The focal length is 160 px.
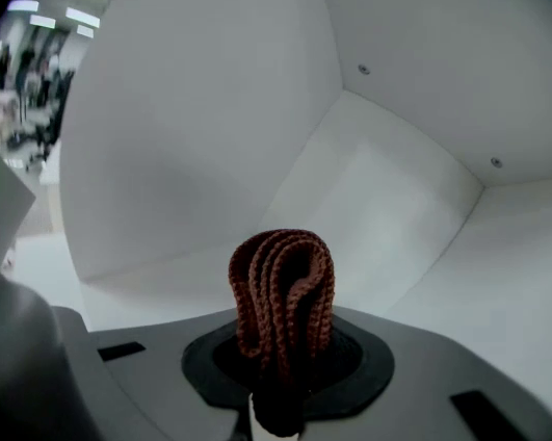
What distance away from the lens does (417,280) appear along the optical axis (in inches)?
6.42

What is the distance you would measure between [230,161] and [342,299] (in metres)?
0.241

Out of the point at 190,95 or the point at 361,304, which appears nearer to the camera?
the point at 190,95

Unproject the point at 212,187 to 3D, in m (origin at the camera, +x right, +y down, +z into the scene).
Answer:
(-0.060, -0.031, 0.144)

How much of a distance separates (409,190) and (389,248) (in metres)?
0.083

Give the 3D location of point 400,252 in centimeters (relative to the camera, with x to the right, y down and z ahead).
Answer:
(17.0, 4.4, 17.4)

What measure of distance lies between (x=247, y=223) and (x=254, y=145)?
12.2 cm

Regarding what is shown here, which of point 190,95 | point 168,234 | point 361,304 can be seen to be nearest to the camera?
point 190,95

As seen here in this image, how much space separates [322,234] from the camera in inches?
8.77

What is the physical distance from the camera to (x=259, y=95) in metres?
0.111

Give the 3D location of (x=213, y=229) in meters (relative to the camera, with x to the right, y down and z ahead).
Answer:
(-0.076, 0.010, 0.185)

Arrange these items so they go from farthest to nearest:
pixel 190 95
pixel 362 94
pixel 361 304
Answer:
pixel 361 304 → pixel 362 94 → pixel 190 95

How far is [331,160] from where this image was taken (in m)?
0.207

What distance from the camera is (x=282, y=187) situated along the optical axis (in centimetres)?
24.3

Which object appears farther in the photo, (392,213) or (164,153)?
(392,213)

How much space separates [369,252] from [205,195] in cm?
21.5

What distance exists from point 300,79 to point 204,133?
0.359ft

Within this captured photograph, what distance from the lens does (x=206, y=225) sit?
6.71 inches

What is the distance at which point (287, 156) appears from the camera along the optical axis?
0.205m

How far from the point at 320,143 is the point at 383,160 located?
91 millimetres

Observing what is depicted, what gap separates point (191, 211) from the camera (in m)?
0.142

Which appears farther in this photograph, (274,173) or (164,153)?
(274,173)

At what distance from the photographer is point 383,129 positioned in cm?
16.9
